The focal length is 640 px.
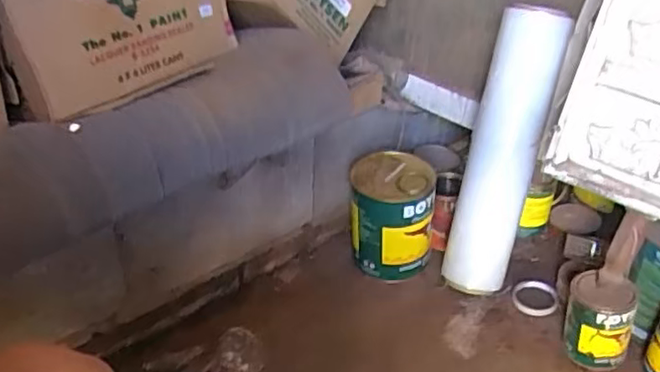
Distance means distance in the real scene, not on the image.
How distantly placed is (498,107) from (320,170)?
35.6 cm

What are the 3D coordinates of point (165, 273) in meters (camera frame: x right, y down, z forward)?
(-0.279, 0.149, 1.100)

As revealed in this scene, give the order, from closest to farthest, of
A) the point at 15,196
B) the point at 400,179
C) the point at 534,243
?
the point at 15,196, the point at 400,179, the point at 534,243

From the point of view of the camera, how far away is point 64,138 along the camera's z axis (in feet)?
2.661

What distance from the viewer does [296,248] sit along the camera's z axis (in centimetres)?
132.3

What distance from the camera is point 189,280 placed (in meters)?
1.140

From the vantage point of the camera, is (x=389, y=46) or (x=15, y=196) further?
(x=389, y=46)

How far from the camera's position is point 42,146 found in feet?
2.653

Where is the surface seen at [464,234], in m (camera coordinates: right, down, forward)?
(0.252, 0.091, 1.196)

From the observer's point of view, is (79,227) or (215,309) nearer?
(79,227)

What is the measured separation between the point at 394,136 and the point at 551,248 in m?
0.402

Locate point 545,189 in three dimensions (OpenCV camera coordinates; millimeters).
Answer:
(445, 7, 1312)

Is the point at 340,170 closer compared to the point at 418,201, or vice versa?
the point at 418,201

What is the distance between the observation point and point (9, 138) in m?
0.807

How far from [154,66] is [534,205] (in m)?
0.806

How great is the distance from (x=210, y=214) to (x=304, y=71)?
0.309 m

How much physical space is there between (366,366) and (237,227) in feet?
1.104

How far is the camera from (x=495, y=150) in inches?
46.84

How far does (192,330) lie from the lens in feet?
3.848

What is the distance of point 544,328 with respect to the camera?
1144 millimetres

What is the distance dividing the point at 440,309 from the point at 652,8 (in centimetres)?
62.0

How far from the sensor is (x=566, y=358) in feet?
3.535

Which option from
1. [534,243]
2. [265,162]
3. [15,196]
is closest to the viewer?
[15,196]
